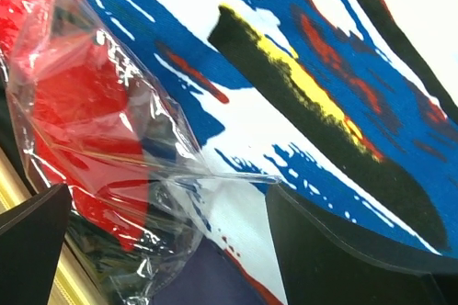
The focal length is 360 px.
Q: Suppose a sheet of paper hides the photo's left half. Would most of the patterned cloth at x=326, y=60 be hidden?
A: no
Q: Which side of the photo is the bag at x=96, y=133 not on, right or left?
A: right
